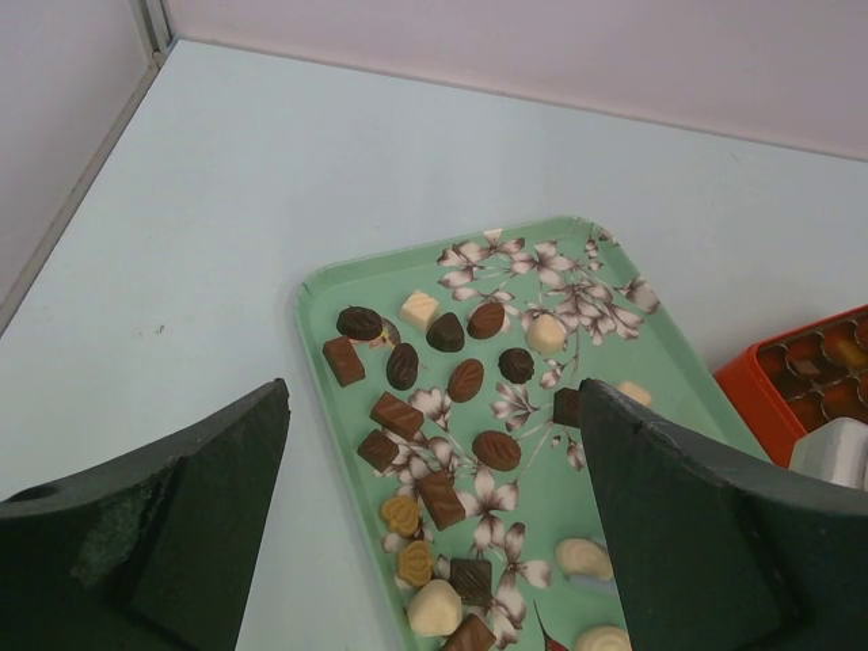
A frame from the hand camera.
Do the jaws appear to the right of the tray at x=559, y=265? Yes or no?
no
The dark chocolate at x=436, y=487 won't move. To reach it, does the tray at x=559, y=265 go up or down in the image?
down
